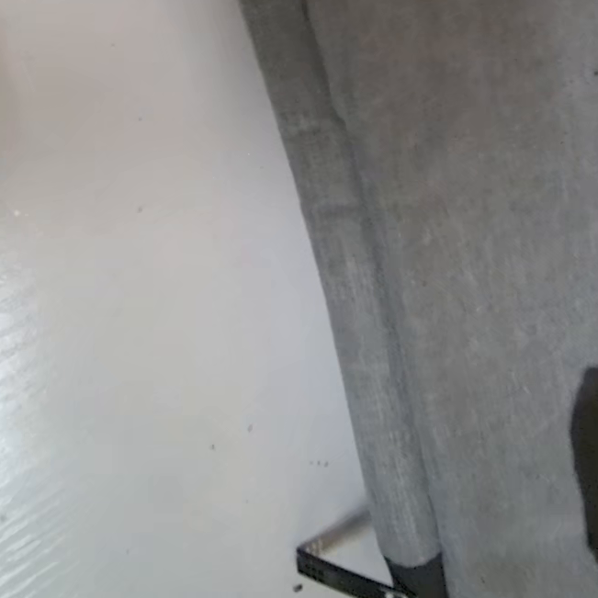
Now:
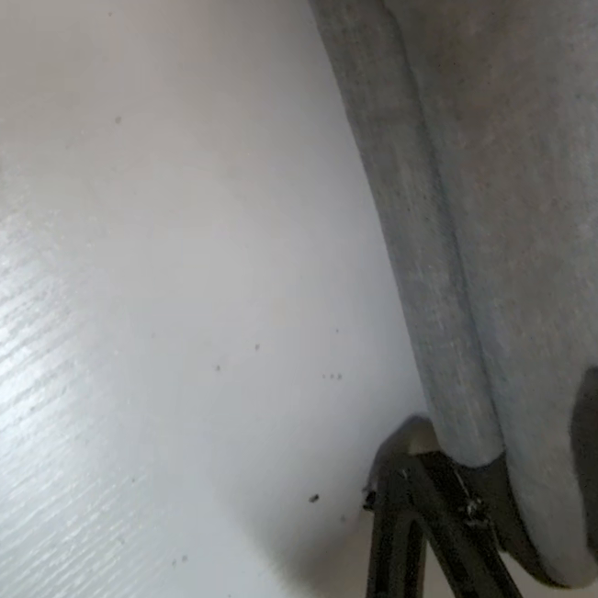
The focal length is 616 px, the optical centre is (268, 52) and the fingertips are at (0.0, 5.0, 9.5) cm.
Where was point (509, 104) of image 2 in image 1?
[445, 209]
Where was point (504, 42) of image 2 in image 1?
[441, 154]
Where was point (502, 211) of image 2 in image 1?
[437, 309]
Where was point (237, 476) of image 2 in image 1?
[223, 558]
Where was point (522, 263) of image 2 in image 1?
[457, 361]
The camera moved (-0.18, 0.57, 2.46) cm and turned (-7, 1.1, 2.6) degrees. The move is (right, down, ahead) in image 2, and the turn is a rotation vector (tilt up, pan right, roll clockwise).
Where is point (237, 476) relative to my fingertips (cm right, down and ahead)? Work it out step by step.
In image 1: (223, 558)
Lens distortion: small, but non-square pixels can throw off triangulation
Estimated depth: about 17.4 cm
Right of the camera: about -0.9 cm
Down from the camera: about 11.2 cm
Offset = (right, down, depth) - fingertips = (-0.9, 11.2, 17.4) - (0.0, 5.0, 9.5) = (-0.9, 6.2, 7.9) cm
If I closed now, would that point be between the fingertips? no
